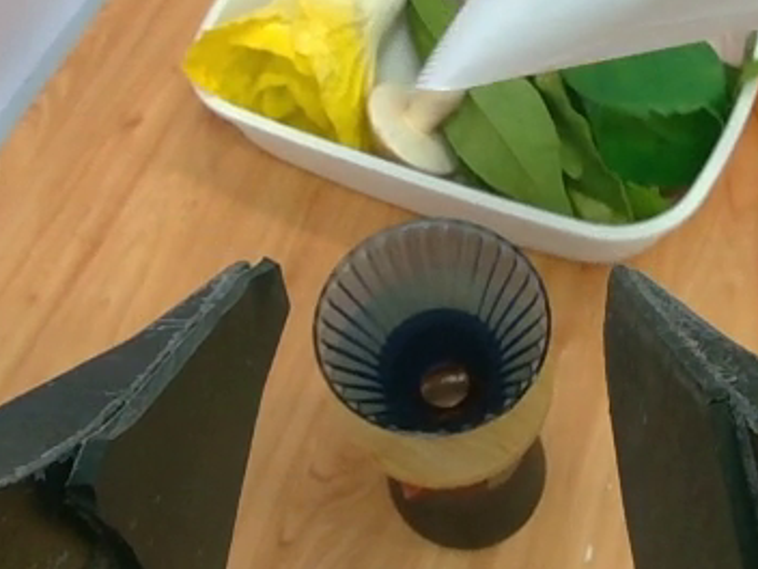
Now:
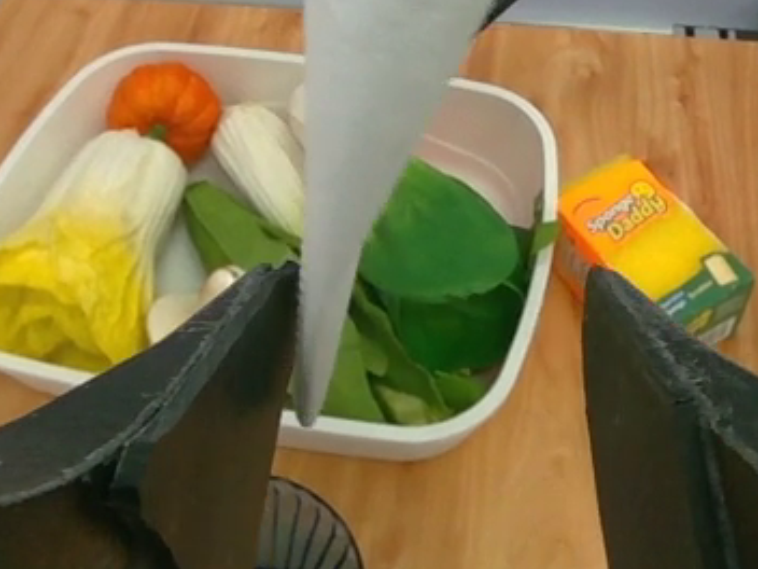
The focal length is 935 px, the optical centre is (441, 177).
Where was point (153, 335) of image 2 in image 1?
[373, 114]
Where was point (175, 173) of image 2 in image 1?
out of view
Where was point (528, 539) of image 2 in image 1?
hidden
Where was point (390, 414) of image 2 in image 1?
[579, 214]
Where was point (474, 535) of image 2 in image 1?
hidden
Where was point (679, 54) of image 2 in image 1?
out of view
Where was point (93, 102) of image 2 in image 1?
out of view
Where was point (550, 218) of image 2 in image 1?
out of view
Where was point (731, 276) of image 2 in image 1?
out of view
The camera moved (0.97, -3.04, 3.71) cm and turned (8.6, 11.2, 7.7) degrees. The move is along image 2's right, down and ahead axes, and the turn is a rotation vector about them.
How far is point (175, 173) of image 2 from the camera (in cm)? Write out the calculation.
In image 1: out of view, so can't triangulate
Depth by eye ~ 64.6 cm
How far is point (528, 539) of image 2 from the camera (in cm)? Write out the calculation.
In image 1: hidden, so can't triangulate
Depth by eye ~ 52.7 cm
